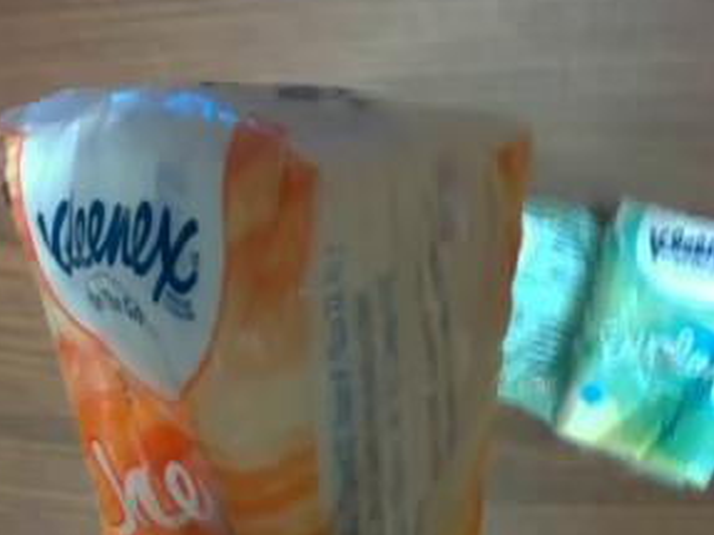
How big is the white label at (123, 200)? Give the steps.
Real size: about 2.3 cm
Opposite edges: (118, 357), (126, 116)
Apparent size = sqrt((126 - 118)^2 + (357 - 116)^2) = 241 px
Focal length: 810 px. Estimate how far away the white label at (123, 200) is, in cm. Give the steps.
Depth = focal length * real size / apparent size = 810 * 2.3 / 241 = 7.7 cm
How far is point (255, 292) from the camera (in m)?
0.069
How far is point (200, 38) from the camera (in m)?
0.278
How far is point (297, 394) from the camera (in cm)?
7.1
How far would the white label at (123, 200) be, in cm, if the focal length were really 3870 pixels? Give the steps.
Depth = focal length * real size / apparent size = 3870 * 2.3 / 241 = 36.9 cm
